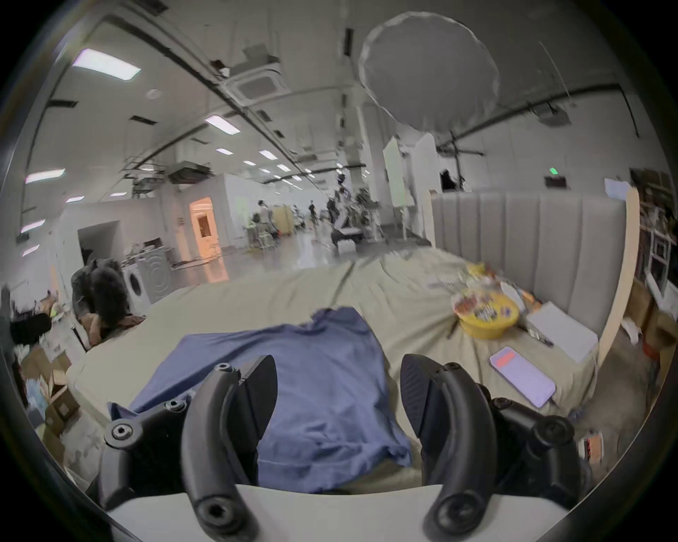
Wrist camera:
| further back: point (281, 184) or point (435, 176) | Point (281, 184). |
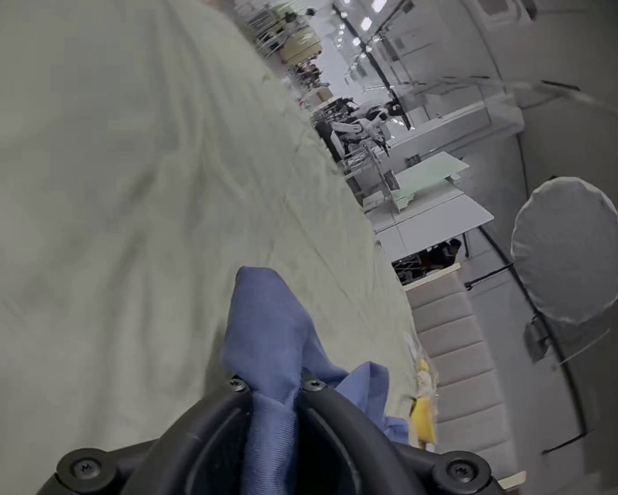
| further back: point (179, 358) or point (112, 315) | Point (179, 358). |
